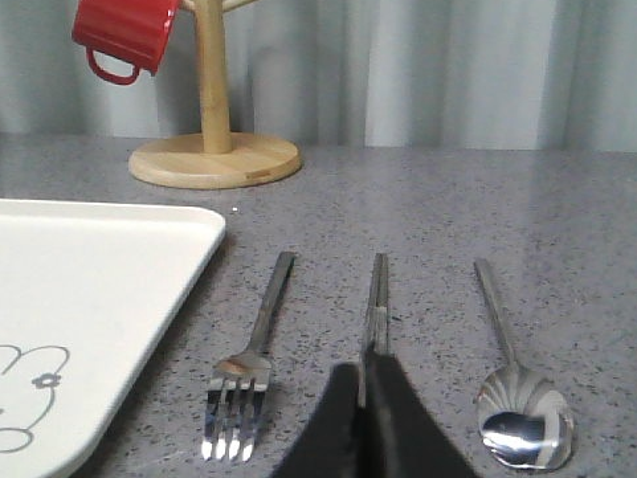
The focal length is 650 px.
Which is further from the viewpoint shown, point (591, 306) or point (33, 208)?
point (33, 208)

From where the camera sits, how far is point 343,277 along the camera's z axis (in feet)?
1.26

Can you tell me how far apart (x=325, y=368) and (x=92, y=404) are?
99 mm

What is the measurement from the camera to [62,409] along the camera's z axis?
0.890ft

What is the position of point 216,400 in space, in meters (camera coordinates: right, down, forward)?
(-0.040, 0.064, 0.261)

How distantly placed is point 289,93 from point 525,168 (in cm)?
24.1

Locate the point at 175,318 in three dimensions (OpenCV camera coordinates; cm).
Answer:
(-7.3, 4.1, 34.1)

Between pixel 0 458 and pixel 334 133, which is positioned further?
pixel 334 133

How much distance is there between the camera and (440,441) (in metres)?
0.08

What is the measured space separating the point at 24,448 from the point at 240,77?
18.52 inches

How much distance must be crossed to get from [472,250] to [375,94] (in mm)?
273

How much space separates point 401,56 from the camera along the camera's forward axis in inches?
24.48

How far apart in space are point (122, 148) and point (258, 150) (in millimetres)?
141

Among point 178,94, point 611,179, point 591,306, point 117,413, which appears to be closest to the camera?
point 117,413

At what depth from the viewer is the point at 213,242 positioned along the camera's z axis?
0.40 meters

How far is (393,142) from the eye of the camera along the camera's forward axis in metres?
0.66

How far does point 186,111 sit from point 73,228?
0.880ft

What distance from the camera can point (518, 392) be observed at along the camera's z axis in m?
0.28

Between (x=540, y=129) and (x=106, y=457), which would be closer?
(x=106, y=457)

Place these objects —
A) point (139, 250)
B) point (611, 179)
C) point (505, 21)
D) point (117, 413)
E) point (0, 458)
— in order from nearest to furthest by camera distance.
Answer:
point (0, 458) → point (117, 413) → point (139, 250) → point (611, 179) → point (505, 21)

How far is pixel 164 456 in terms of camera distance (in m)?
0.25

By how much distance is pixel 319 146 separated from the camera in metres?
0.66

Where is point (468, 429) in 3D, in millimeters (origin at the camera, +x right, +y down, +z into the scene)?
(60, 76, 260)
